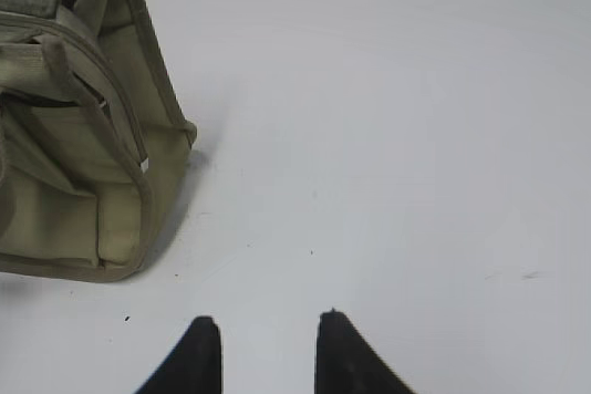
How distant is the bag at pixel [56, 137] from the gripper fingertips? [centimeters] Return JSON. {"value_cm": 27.1}
